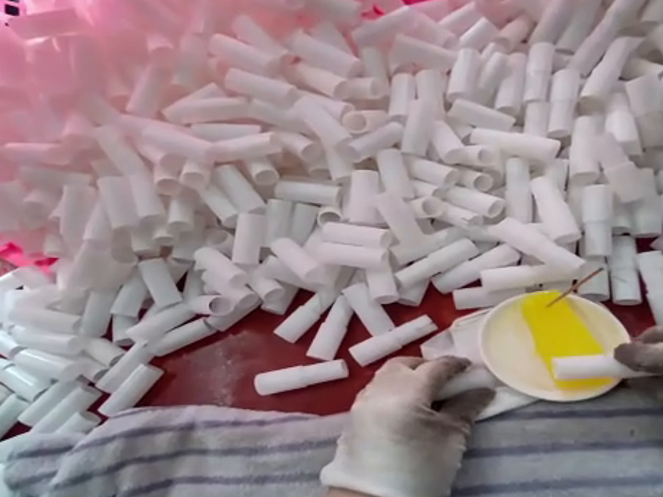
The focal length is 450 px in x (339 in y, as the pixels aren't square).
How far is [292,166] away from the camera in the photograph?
0.420m

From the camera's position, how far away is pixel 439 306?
362 mm

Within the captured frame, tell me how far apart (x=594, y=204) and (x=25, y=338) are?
1.671 feet

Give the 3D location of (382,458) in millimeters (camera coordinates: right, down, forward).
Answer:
(29, 154, 241)

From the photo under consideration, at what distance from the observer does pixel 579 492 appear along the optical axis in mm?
252

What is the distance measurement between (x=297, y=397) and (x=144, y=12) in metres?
0.437

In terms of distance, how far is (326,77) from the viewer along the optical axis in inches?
14.77

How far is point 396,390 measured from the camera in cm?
26.7

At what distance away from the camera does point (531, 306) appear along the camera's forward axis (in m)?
0.320

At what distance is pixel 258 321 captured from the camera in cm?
41.8

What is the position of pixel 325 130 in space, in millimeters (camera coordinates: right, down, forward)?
(-3, -125, 370)

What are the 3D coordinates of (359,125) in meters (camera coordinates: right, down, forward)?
(0.024, -0.130, 0.366)

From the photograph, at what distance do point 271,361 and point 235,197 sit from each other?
18.9cm

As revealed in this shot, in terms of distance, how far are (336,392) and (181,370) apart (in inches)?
5.59

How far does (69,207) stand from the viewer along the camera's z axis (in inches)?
15.89

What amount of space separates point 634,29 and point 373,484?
0.499m

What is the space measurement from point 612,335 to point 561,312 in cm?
3.9

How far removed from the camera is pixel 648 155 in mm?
348
